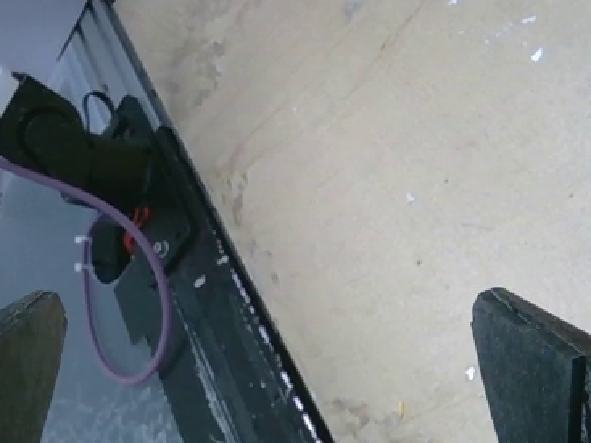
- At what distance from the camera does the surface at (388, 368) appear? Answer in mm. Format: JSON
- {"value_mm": 389}
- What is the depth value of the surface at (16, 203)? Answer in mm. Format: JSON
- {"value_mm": 836}
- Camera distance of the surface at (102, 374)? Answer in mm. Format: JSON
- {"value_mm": 600}
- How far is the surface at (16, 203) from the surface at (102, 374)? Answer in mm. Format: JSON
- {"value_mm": 330}
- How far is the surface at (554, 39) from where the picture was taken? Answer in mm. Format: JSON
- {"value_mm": 353}
